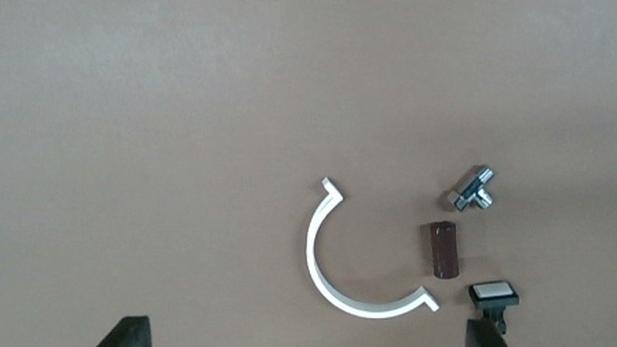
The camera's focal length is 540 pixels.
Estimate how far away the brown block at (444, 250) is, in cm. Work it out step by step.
Real size: about 6.5 cm
Endpoints: (442, 222), (446, 278)
Apparent size = sqrt((446 - 442)^2 + (278 - 222)^2) = 56 px
Distance = focal length * real size / apparent size = 540 * 6.5 / 56 = 62.7 cm
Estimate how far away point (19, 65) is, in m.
0.583
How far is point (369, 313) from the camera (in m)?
0.619
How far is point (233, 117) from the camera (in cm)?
60.1
